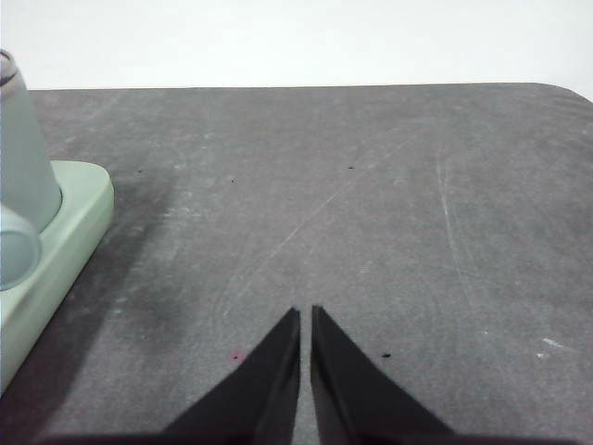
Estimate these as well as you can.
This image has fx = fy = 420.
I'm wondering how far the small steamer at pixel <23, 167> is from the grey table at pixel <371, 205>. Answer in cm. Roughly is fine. 27 centimeters.
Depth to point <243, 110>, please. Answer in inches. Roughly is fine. 23 inches.
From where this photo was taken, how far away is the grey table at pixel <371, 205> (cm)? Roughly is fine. 39 centimeters.
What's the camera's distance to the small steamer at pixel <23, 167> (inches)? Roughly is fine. 9 inches.
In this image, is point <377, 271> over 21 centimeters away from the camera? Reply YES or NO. YES.
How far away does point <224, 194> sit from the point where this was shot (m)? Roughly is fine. 0.40 meters.
